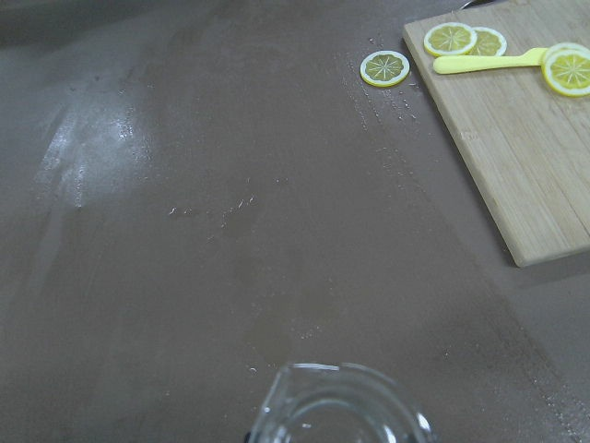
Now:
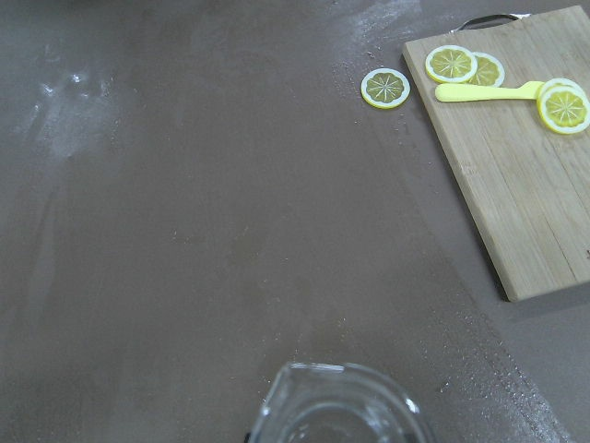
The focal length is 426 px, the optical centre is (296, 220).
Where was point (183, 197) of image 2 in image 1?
[183, 175]
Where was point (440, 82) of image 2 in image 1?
[438, 56]
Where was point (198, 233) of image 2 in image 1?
[195, 207]
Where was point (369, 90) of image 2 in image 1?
[368, 71]
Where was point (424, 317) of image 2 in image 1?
[422, 284]
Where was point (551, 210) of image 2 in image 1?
[561, 171]
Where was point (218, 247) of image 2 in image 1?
[212, 220]
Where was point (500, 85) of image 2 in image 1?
[501, 54]
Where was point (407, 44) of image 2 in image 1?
[406, 26]
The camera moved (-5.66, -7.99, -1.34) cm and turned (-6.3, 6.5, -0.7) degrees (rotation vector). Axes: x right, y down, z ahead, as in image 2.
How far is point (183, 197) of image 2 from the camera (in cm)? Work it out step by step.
Same point in image 1: (183, 175)
Lens distortion: small
Corrected for the turn = (183, 175) rotated by (6.3, -6.5, 0.7) degrees = (128, 122)
Disparity in y = 122 − 197 = -75 px
Pixels from centre = 122 − 220 = -98 px
Depth = (focal length × move down − pixels from centre × move ahead) ÷ disparity = (426 × (-7.99) − (-98) × (-1.34)) ÷ (-75) = (-3403.74 − 131.32) ÷ (-75) = -3535.06 ÷ (-75) = 47.1 cm
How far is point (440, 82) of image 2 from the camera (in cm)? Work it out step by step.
Same point in image 1: (438, 56)
Lens distortion: small
Corrected for the turn = (438, 56) rotated by (6.3, -6.5, 0.7) degrees = (394, 7)
Disparity in y = 7 − 82 = -75 px
Pixels from centre = 7 − 220 = -213 px
Depth = (focal length × move down − pixels from centre × move ahead) ÷ disparity = (426 × (-7.99) − (-213) × (-1.34)) ÷ (-75) = (-3403.74 − 285.42) ÷ (-75) = -3689.16 ÷ (-75) = 49.2 cm
